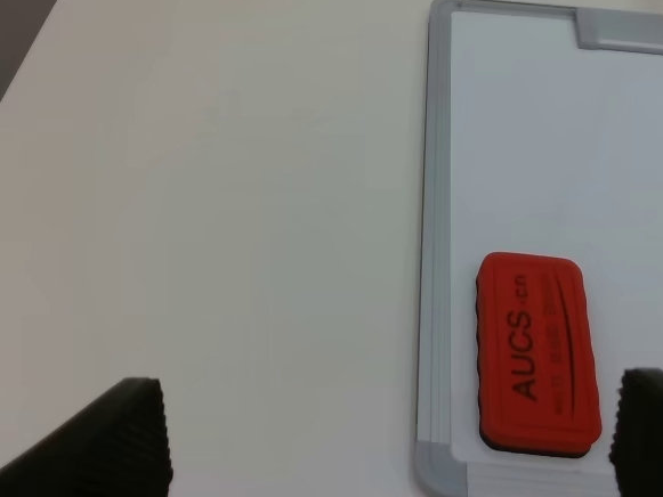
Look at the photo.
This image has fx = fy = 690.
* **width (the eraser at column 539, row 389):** 5.5 centimetres.
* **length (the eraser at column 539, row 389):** 10.4 centimetres.
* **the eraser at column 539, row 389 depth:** 32.3 centimetres.
